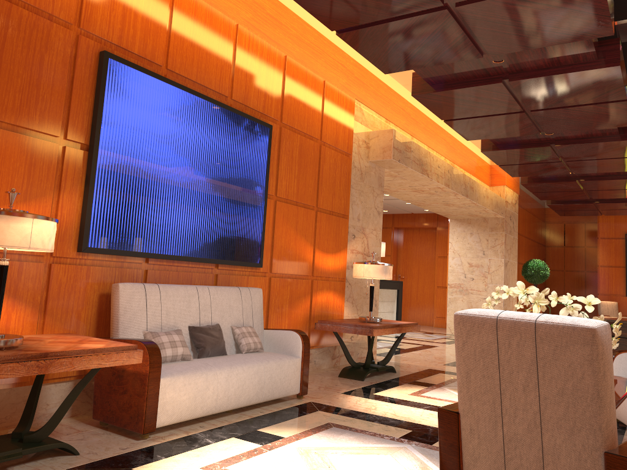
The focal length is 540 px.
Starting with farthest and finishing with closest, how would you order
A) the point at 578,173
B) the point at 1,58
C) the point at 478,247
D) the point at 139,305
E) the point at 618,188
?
the point at 478,247, the point at 618,188, the point at 578,173, the point at 139,305, the point at 1,58

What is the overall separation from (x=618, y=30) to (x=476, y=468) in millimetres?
6122

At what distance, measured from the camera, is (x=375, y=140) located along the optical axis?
7.55 meters

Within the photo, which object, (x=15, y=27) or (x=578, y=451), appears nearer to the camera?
(x=578, y=451)

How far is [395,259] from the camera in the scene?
15.5 metres

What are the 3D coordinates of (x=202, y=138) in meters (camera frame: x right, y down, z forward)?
(-0.96, -0.65, 4.71)

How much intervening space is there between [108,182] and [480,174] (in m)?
9.74

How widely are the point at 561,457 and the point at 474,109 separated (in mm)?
5604

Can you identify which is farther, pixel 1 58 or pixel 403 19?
pixel 403 19

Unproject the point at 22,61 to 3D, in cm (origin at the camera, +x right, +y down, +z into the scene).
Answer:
(-185, -97, 345)

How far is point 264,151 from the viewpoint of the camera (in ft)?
17.8

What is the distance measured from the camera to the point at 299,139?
19.8 ft

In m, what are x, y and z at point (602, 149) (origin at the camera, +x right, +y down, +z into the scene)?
(4.41, -0.97, 8.26)

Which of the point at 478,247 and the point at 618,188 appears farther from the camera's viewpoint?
the point at 478,247

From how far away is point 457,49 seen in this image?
5.13 meters

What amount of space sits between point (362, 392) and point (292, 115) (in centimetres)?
297

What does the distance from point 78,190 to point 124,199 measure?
0.35 meters

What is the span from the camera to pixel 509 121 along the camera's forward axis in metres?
7.18

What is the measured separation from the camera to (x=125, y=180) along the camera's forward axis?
4.03m

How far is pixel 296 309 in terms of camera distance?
5.94 meters

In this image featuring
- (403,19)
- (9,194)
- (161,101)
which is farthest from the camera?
(403,19)

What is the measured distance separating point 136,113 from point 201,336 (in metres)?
1.78

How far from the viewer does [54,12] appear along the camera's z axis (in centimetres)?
363
